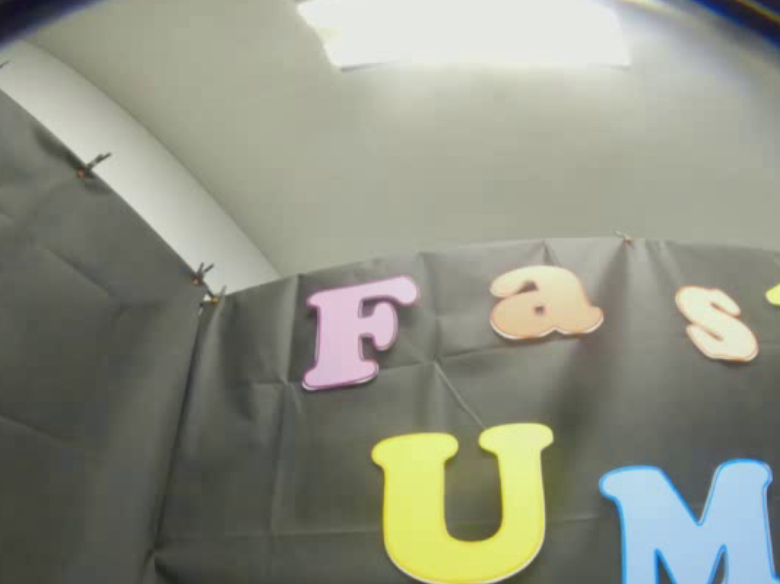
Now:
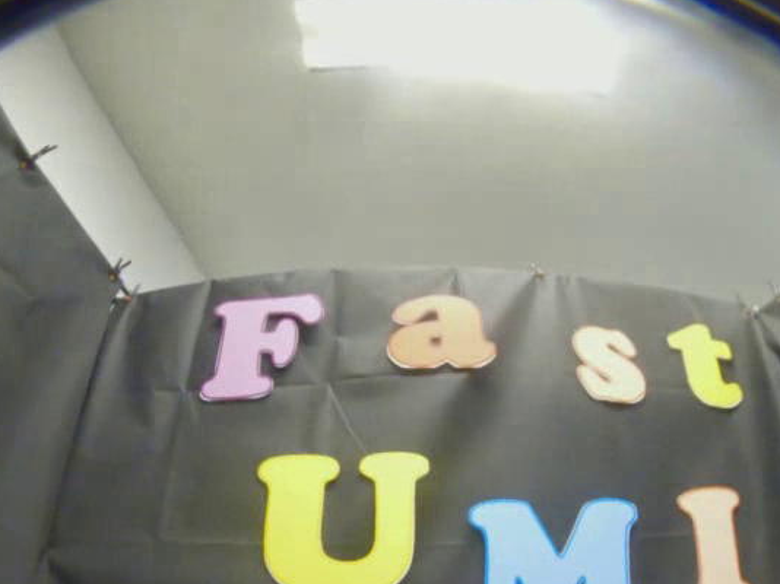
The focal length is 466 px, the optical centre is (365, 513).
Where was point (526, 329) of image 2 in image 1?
[627, 293]
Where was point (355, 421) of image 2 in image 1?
[468, 396]
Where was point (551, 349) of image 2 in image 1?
[656, 312]
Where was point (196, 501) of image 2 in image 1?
[309, 490]
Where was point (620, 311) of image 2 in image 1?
[714, 271]
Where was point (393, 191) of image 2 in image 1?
[460, 179]
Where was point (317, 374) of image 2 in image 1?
[422, 353]
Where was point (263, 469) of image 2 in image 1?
[377, 452]
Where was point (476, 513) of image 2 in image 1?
[607, 482]
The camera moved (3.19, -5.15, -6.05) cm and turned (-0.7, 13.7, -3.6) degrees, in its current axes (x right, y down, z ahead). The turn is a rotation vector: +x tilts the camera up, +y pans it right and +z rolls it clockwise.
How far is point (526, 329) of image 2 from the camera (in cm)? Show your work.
In image 1: (627, 293)
Lens distortion: too large to triangulate
Depth ≈ 110.9 cm
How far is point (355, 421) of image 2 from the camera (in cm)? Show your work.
In image 1: (468, 396)
Lens distortion: too large to triangulate
Depth ≈ 103.1 cm
